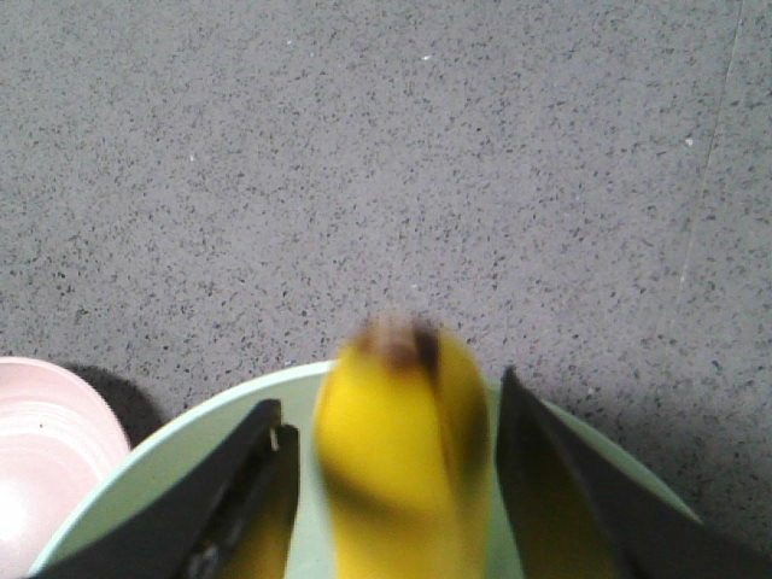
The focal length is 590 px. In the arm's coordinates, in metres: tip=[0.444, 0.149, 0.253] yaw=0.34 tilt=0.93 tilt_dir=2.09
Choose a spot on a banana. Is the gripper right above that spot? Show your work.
Banana: at (401, 415)
Where the gripper would land: (397, 438)
Gap right in the image: about 0.005 m
Gap up in the image: about -0.001 m
Image right, in the arm's axes = (cos(yaw), sin(yaw)) = (cos(0.34), sin(0.34)) = (0.943, 0.333)
Image up, in the arm's axes = (-sin(yaw), cos(yaw)) = (-0.333, 0.943)
Move = gap right * image right + gap up * image up = 0.005 * (0.943, 0.333) + (-0.001) * (-0.333, 0.943) = (0.005, 0.001) m
Target = tip + move = (0.444, 0.149) + (0.005, 0.001) = (0.449, 0.150) m
Length of the move = sqrt(0.005^2 + 0.001^2) = 0.005 m
Lined up (within 0.02 m)? 0.005 < 0.02, so yes
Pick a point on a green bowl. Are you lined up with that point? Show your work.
Green bowl: at (175, 449)
Where the gripper would land: (397, 438)
Gap right in the image: about -0.075 m
Gap up in the image: about 0.014 m
Image right, in the arm's axes = (cos(yaw), sin(yaw)) = (cos(0.34), sin(0.34)) = (0.943, 0.333)
Image up, in the arm's axes = (-sin(yaw), cos(yaw)) = (-0.333, 0.943)
Move = gap right * image right + gap up * image up = -0.075 * (0.943, 0.333) + 0.014 * (-0.333, 0.943) = (-0.075, -0.012) m
Target = tip + move = (0.444, 0.149) + (-0.075, -0.012) = (0.369, 0.137) m
Length of the move = sqrt((-0.075)^2 + (-0.012)^2) = 0.076 m
Lined up (within 0.02 m)? 0.076 >= 0.02, so no
